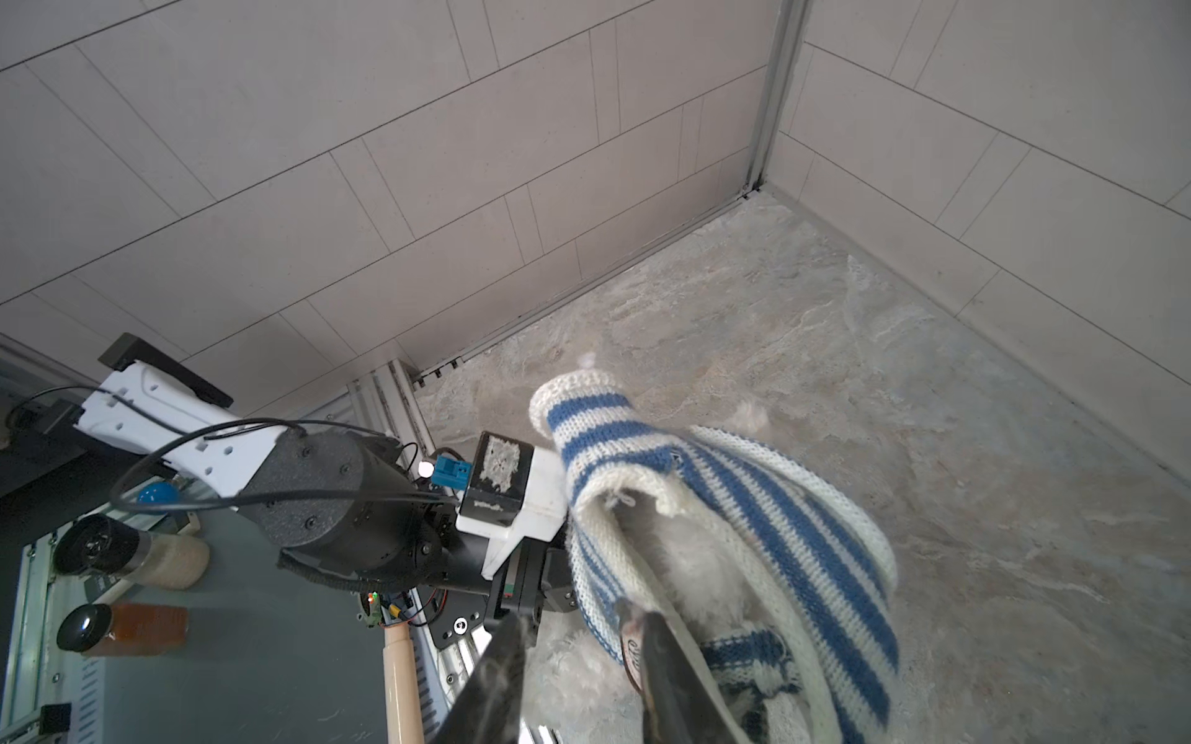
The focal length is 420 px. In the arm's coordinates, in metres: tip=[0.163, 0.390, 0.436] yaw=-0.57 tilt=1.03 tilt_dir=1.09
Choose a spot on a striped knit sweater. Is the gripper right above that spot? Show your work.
Striped knit sweater: pixel (808, 549)
Where the gripper would land: (626, 671)
Gap right in the picture: about 0.076 m
Gap up in the picture: about 0.027 m
Picture right, in the arm's axes = (cos(yaw), sin(yaw)) = (cos(-0.57), sin(-0.57)) = (0.842, -0.540)
Picture up, in the arm's axes = (-sin(yaw), cos(yaw)) = (0.540, 0.842)
Move = gap right * picture right + gap up * picture up = 0.076 * (0.842, -0.540) + 0.027 * (0.540, 0.842) = (0.079, -0.018) m
New position = tip + move = (0.163, 0.390) + (0.079, -0.018) = (0.242, 0.372) m
Length of the move = sqrt(0.079^2 + (-0.018)^2) = 0.081 m
Lined up (within 0.02 m)? 0.081 >= 0.02, so no
